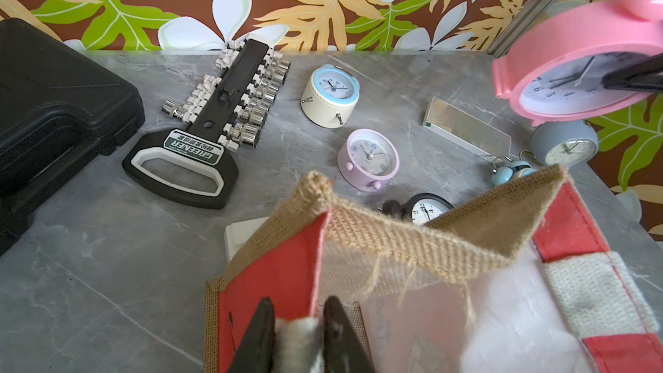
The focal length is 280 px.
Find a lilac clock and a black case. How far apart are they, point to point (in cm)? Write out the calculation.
Lilac clock: pixel (368, 155), depth: about 42.2 cm
Black case: pixel (11, 109), depth: about 27.8 cm
Offset in the image plane: about 39.0 cm
Depth offset = 42.2 - 27.8 = 14.4 cm
Distance = sqrt(offset in the image plane^2 + depth offset^2) = sqrt(39.0^2 + 14.4^2) = 41.6 cm
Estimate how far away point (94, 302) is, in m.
0.268
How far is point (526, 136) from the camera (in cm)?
59.3
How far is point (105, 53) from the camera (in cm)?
44.4
